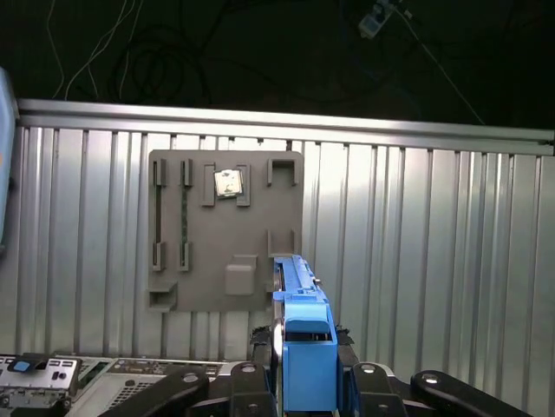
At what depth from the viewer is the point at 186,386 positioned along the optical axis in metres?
0.098

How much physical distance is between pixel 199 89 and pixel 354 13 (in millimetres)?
636

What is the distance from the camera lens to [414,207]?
476 mm

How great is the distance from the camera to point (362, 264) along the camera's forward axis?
47.5 centimetres

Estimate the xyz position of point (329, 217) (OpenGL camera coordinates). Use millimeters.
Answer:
(72, -7, -472)

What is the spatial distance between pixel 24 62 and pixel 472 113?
169.1cm

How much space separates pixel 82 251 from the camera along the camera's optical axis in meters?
0.463

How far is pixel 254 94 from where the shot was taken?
1.264m

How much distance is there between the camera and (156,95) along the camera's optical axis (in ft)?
4.156

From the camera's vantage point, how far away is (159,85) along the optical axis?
4.148ft

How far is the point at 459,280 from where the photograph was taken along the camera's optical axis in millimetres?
479

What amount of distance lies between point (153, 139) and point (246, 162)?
0.131 meters

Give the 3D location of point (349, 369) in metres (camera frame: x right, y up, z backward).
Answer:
(0.025, -0.055, -0.119)

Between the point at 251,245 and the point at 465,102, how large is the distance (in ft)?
3.924

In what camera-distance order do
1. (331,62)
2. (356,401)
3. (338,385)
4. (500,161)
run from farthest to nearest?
(331,62) > (500,161) > (338,385) > (356,401)

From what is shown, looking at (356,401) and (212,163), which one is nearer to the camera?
(356,401)

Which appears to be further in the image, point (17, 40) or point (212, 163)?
point (17, 40)

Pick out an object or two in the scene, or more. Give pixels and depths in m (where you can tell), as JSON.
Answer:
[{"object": "case", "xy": [52, 374], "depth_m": 0.336}, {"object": "disk", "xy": [295, 287]}, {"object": "small square chip", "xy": [227, 182], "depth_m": 0.446}, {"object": "grey holder plate", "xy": [226, 235], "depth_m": 0.459}, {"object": "ribbed metal table", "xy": [434, 261], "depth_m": 0.478}]
